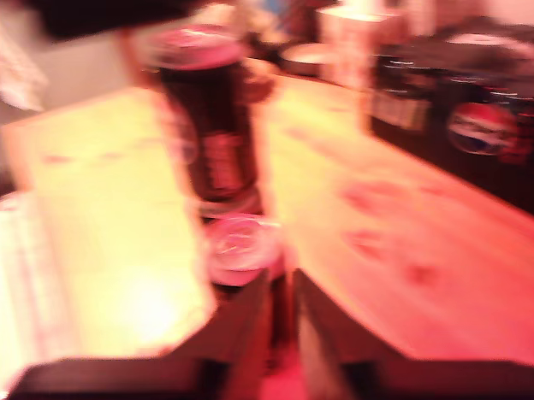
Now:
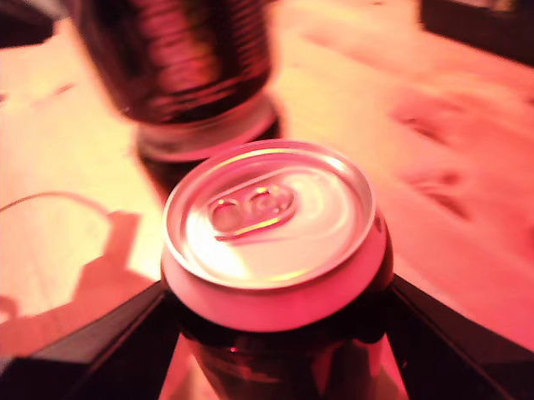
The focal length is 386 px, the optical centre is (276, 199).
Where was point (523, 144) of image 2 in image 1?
[415, 218]
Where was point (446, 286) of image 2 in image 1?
[352, 297]
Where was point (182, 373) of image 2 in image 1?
hidden
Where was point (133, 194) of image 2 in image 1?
[163, 234]
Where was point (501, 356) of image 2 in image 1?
on the gripper
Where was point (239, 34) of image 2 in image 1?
[244, 165]
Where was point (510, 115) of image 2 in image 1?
[411, 199]
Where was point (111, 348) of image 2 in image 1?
on the gripper
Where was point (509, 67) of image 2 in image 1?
[419, 166]
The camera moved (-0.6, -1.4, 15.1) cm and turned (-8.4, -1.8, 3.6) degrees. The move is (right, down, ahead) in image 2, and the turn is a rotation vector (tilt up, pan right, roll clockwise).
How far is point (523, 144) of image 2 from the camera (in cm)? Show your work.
Same point in image 1: (415, 218)
Lens distortion: small
Corrected for the turn = (415, 218) rotated by (8.4, 1.8, -3.6) degrees = (429, 152)
Parallax in x = 429 - 523 = -94 px
Pixels from centre = 429 - 276 = 153 px
Depth = (focal length * move right - pixels from centre * move ahead) / parallax = (386 * (-0.6) - 153 * 15.1) / (-94) = (-231.6 - 2310.3) / (-94) = -2541.9 / (-94) = 27.0 cm
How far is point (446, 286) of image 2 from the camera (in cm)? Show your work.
Same point in image 1: (352, 297)
Lens distortion: small
Corrected for the turn = (352, 297) rotated by (8.4, 1.8, -3.6) degrees = (367, 234)
Parallax in x = 367 - 446 = -79 px
Pixels from centre = 367 - 276 = 91 px
Depth = (focal length * move right - pixels from centre * move ahead) / parallax = (386 * (-0.6) - 91 * 15.1) / (-79) = (-231.6 - 1374.1) / (-79) = -1605.7 / (-79) = 20.3 cm
